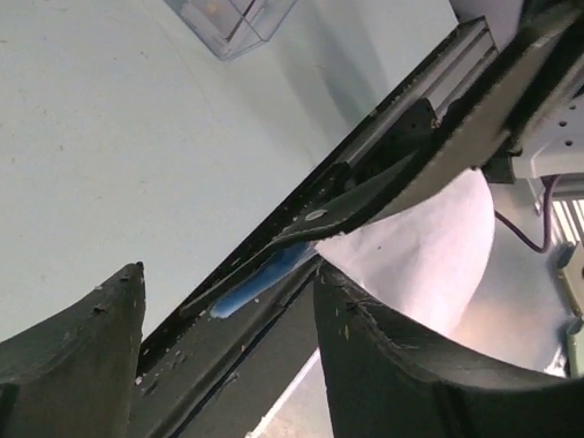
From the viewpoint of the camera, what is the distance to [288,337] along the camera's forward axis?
1.594 feet

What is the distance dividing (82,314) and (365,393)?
58 millimetres

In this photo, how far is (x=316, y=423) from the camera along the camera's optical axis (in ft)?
1.664

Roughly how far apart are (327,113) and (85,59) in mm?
262

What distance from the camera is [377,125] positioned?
1.925 feet

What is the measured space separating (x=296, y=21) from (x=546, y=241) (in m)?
0.558

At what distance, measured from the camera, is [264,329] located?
467 millimetres

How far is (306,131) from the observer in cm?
51.7

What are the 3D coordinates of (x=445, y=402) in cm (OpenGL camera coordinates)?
(1.8, -2.2, -6.2)

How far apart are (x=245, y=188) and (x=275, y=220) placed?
47 millimetres

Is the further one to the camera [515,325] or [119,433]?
[515,325]

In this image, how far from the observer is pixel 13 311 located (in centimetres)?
32.6

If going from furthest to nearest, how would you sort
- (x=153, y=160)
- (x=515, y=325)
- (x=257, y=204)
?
(x=515, y=325)
(x=257, y=204)
(x=153, y=160)

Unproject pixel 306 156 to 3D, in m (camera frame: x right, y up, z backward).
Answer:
(0.014, 0.065, -0.516)

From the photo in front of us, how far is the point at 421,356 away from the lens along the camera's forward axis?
0.082 m

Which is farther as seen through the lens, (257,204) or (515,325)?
(515,325)

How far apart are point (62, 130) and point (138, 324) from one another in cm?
26.8

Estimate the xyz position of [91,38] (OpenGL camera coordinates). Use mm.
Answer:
(-157, 142, -370)

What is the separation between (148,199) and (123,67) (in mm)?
110

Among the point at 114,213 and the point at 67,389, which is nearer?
the point at 67,389

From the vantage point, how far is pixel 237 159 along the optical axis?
1.503ft

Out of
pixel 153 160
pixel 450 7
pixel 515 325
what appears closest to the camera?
pixel 153 160

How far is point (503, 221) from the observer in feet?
2.522
